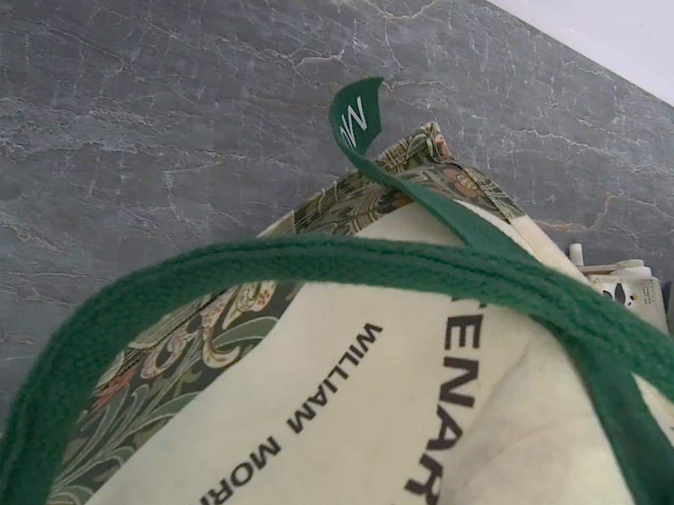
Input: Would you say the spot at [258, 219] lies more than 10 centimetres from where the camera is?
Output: Yes
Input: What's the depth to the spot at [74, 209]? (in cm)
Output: 33.2 centimetres
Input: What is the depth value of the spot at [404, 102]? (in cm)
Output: 38.9 centimetres
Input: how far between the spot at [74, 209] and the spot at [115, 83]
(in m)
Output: 0.089 metres
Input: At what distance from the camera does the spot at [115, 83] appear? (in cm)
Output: 35.7 centimetres
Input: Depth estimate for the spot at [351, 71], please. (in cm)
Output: 38.9 centimetres
